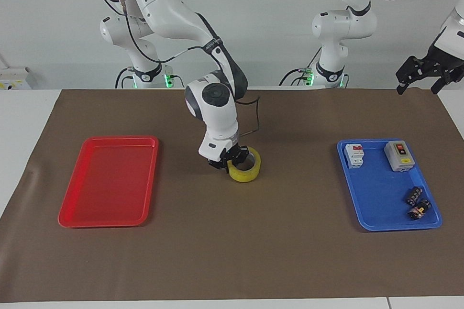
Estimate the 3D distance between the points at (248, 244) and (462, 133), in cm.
94.3
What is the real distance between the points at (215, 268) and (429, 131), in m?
0.949
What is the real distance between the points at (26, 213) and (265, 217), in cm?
73.9
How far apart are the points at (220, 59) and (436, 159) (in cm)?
85.5
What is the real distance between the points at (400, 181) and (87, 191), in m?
1.043
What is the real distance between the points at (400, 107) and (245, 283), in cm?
91.7
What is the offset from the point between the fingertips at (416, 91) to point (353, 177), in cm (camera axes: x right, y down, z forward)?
-6.3, 24.3, 25.1
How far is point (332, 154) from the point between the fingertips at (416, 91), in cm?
38.0
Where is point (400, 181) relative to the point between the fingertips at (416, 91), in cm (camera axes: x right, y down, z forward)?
10.4, 25.6, 26.5
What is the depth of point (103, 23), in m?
1.060
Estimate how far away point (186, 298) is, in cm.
78.1
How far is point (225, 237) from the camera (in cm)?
87.8
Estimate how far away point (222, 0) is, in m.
1.562
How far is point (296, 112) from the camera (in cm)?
117.8
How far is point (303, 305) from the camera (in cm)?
77.6
